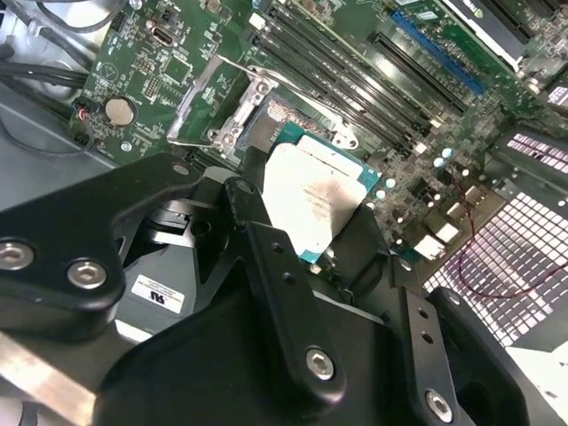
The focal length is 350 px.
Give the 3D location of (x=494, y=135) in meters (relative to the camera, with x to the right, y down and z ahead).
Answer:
(0.173, -0.061, 0.283)

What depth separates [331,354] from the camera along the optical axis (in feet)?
0.221

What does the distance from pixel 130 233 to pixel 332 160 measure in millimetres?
83

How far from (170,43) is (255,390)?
24.2 cm

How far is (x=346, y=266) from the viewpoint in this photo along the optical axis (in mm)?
142

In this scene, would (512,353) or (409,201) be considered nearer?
(512,353)

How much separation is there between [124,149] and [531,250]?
0.998 ft

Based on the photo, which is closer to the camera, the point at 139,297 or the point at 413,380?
the point at 413,380

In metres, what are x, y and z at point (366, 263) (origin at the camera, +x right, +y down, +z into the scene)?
(0.031, 0.020, 0.131)

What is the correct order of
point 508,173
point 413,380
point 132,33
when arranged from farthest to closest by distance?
point 508,173
point 132,33
point 413,380

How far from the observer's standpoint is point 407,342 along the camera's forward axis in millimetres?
83

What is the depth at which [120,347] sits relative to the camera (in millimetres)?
64

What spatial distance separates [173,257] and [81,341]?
18.2cm

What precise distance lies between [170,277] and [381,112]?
0.194m

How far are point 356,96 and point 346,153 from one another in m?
0.140

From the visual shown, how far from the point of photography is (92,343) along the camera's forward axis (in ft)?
0.204

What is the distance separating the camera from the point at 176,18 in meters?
0.239

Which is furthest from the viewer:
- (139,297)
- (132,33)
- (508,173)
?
(508,173)

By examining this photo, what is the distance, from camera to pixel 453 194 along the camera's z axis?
0.300 metres

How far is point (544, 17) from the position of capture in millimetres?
243

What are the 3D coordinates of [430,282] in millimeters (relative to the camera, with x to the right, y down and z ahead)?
(125, 61, 296)

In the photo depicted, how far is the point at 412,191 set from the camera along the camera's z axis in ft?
0.994
